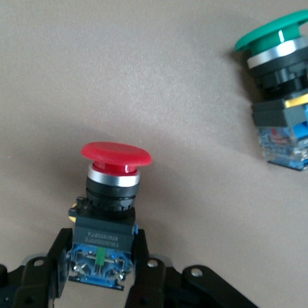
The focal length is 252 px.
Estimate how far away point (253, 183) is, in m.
0.164
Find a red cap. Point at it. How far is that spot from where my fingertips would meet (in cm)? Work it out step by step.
Where the fingertips would meet: at (103, 244), depth ≈ 16.4 cm
Red cap: at (115, 155), depth ≈ 12.9 cm
Forward = object depth - fingertip depth = 12.9 - 16.4 = -3.5 cm
Right of the fingertips ≈ 0.8 cm
Down from the fingertips ≈ -5.8 cm
Straight-line distance = sqrt(forward^2 + right^2 + down^2) = sqrt((-3.5)^2 + 0.8^2 + (-5.8)^2) = 6.8 cm
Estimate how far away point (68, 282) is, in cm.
18.1
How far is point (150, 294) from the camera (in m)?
0.090
